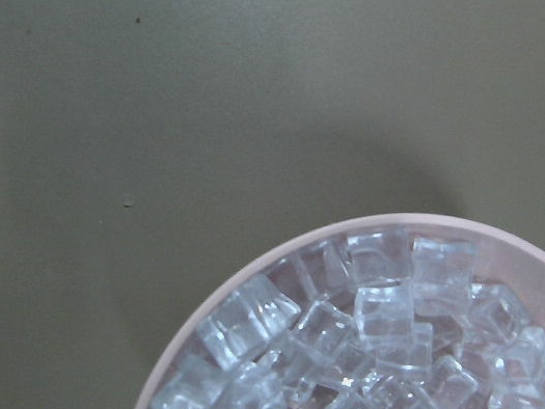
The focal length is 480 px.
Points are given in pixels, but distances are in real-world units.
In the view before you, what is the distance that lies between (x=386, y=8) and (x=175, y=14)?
0.116m

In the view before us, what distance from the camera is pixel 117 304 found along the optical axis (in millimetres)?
254

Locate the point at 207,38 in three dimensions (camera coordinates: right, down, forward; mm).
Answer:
(-35, -88, 255)

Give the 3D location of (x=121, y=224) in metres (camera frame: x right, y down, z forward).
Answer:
(-0.080, 0.011, 0.253)

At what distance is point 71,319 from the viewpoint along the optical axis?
25.1 cm

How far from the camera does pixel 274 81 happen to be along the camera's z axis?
0.857ft

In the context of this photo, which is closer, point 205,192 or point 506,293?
point 506,293

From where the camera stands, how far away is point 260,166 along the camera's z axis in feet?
0.859

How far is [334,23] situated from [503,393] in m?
0.202

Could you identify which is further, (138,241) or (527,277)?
(138,241)

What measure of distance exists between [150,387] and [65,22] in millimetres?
187

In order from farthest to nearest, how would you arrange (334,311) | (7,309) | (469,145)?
1. (469,145)
2. (7,309)
3. (334,311)

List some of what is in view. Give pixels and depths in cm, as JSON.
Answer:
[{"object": "ice", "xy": [380, 351], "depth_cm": 20.5}]

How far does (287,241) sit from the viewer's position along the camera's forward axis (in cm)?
26.5

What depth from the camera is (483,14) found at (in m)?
0.276

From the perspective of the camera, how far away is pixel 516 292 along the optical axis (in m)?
0.211

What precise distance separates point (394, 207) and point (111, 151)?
15.8cm

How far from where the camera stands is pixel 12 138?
24.4 centimetres
